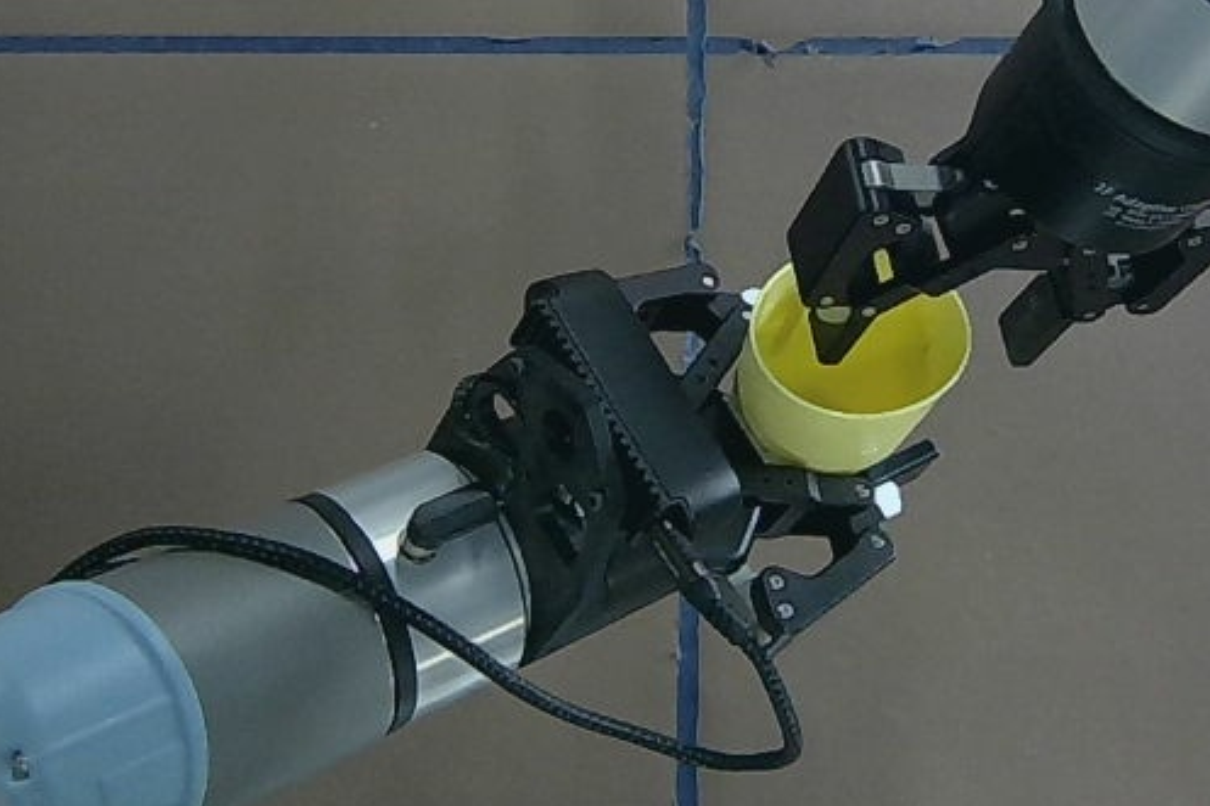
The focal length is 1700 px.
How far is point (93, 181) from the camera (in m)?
0.865
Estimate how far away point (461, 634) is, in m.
0.490
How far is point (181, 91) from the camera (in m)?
0.886
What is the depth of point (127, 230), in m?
0.858
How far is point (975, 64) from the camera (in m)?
0.894
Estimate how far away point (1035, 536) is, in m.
0.806
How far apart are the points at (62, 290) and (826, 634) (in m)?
0.413
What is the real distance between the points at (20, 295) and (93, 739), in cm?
46.8
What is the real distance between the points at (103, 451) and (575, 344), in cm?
43.2
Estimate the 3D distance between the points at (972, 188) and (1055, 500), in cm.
34.1
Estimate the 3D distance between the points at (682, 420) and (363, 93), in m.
0.467
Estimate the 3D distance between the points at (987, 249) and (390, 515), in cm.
20.0
